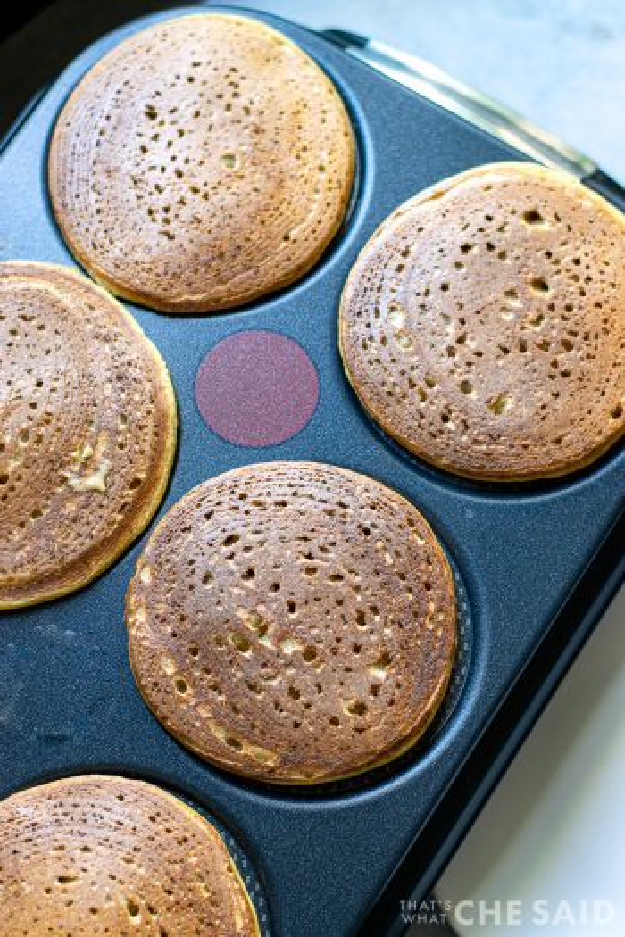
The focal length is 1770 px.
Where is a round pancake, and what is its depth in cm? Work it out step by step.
Location: (291, 623)
Edges: (131, 584), (452, 663)
Span in the image = √((452 − 131)² + (663 − 584)²) = 331 px
True span ≈ 10.0 cm
Distance from the camera = focal length × true span / span in the image = 1770 × 10.0 / 331 = 53.5 cm
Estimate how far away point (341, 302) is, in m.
0.568
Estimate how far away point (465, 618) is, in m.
0.538
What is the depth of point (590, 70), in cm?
69.1
